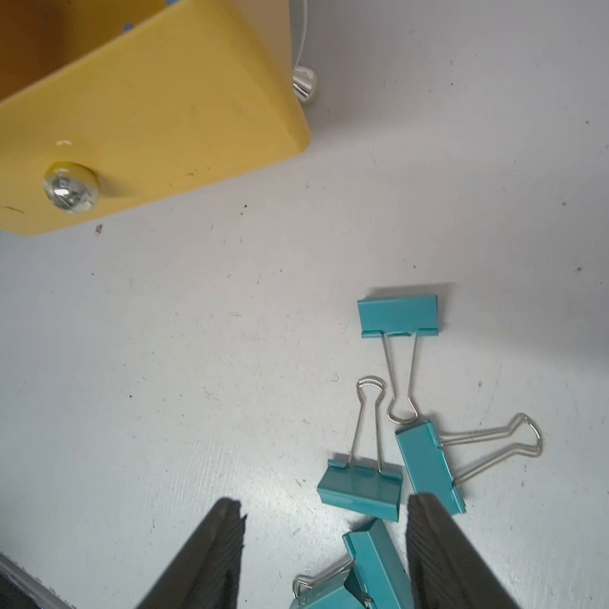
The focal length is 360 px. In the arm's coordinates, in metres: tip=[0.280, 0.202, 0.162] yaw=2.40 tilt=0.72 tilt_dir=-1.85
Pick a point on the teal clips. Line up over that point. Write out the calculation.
Teal clips: pixel (400, 314)
Spot straight below the gripper: (379, 423)
Error right in the image ≈ 0.017 m
Error up in the image ≈ 0.064 m
Image right, in the arm's axes = (cos(yaw), sin(yaw)) = (cos(2.40), sin(2.40)) = (-0.737, 0.675)
Image up, in the arm's axes = (-sin(yaw), cos(yaw)) = (-0.675, -0.737)
Move = error right × image right + error up × image up = 0.017 × (-0.737, 0.675) + 0.064 × (-0.675, -0.737) = (-0.056, -0.036) m
Goal = tip + move = (0.280, 0.202) + (-0.056, -0.036) = (0.224, 0.166) m
Distance to move = √((-0.056)² + (-0.036)²) = 0.067 m
Already lined up (within 0.02 m)? 0.067 ≥ 0.02, so no
